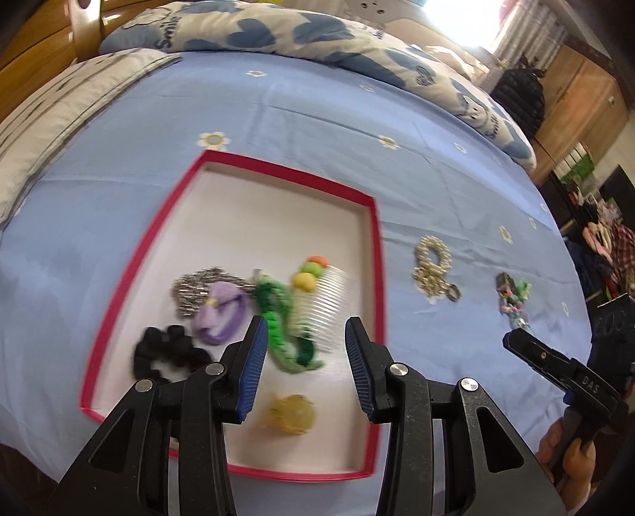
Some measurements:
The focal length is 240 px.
Input: Guess how far the spot at pixel (x=251, y=245) is from the lens.
(A) 23.0 centimetres
(B) 11.3 centimetres
Output: (A) 23.0 centimetres
Input: How far is the spot at pixel (x=351, y=108) located from the spot at pixel (x=219, y=272)?
(A) 46.6 centimetres
(B) 24.1 centimetres
Output: (A) 46.6 centimetres
Input: Would you say the spot at pixel (x=468, y=91) or the spot at pixel (x=121, y=388) is farther from the camera?
(A) the spot at pixel (x=468, y=91)
(B) the spot at pixel (x=121, y=388)
Output: (A) the spot at pixel (x=468, y=91)
Input: I need to know if the spot at pixel (x=219, y=272) is closer than 15 centimetres to the camera.
(A) No
(B) Yes
Output: (A) No
Input: Which is further off, the spot at pixel (x=351, y=108) or the spot at pixel (x=151, y=155)?
(A) the spot at pixel (x=351, y=108)
(B) the spot at pixel (x=151, y=155)
Output: (A) the spot at pixel (x=351, y=108)
